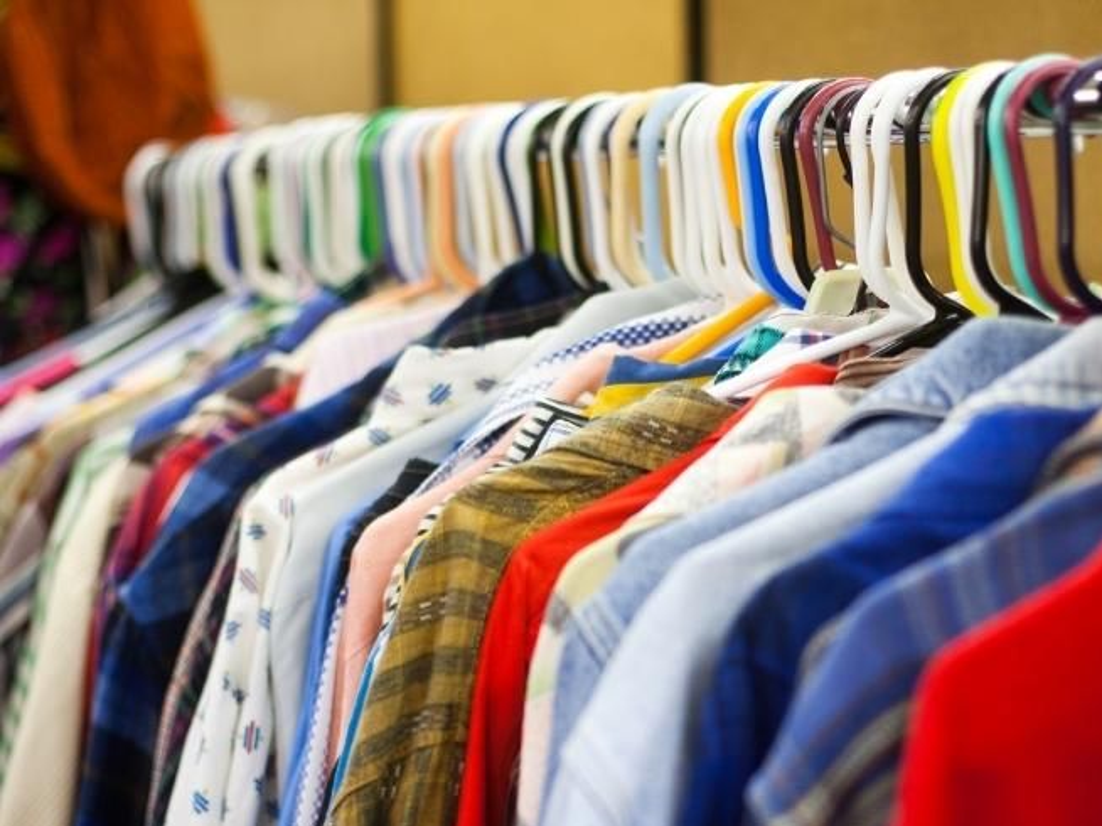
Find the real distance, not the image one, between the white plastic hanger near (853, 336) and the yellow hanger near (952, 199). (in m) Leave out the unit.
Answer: 0.073
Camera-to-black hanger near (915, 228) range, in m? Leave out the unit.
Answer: 1.169
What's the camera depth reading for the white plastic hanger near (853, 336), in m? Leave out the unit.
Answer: 1.159
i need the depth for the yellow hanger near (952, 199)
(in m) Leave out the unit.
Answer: 1.129
